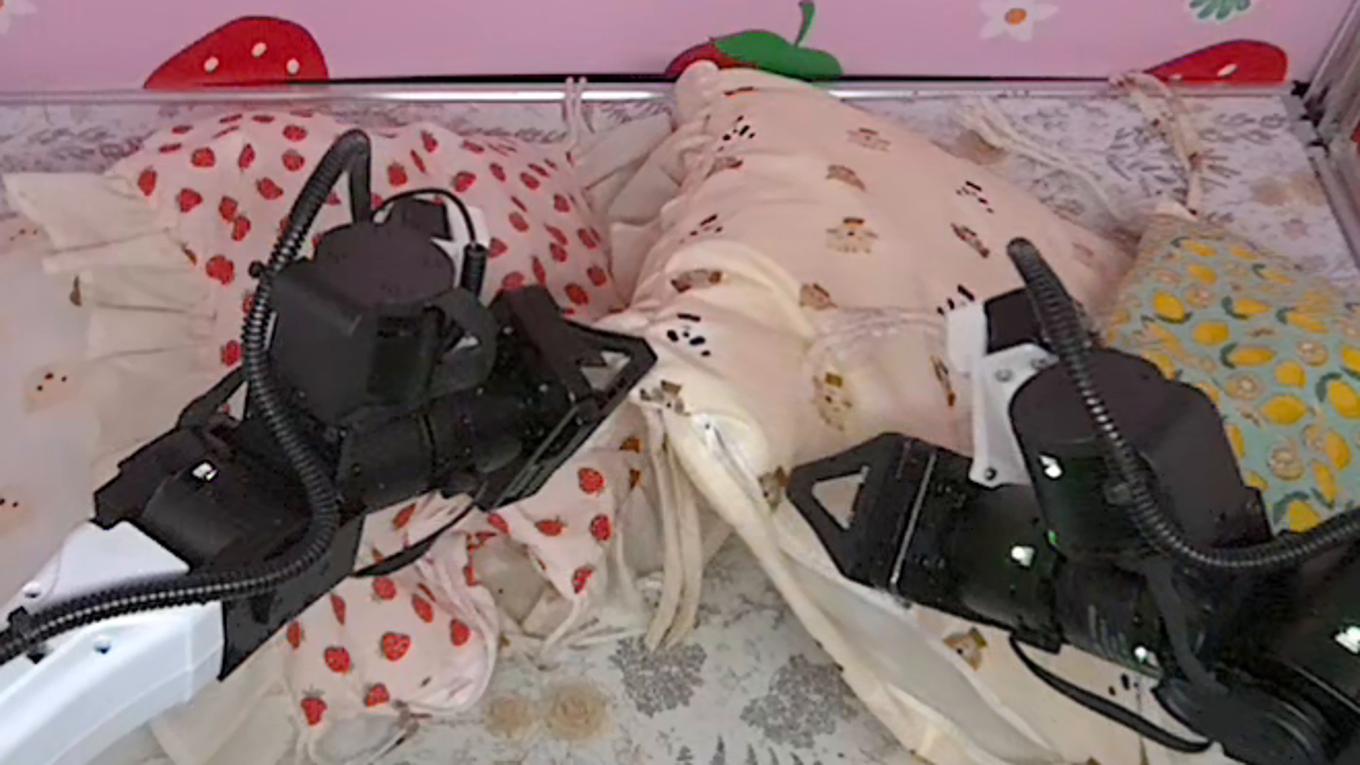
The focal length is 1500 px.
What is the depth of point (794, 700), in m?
0.919
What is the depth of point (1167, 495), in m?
0.521
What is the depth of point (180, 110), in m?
1.254
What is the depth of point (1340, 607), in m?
0.513
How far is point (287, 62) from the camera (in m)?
1.281
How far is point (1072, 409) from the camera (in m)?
0.517
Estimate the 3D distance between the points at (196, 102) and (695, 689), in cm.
64.3
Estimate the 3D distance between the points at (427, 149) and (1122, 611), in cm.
61.0
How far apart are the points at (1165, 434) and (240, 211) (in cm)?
59.7
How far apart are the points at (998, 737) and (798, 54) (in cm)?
63.3
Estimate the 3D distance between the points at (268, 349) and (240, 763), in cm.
37.8
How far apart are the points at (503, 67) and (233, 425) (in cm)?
71.5
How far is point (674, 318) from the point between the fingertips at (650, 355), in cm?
4.7
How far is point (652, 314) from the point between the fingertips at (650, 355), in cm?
5.1
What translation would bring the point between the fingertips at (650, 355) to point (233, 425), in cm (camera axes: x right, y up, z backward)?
-17.8, -1.8, 14.5
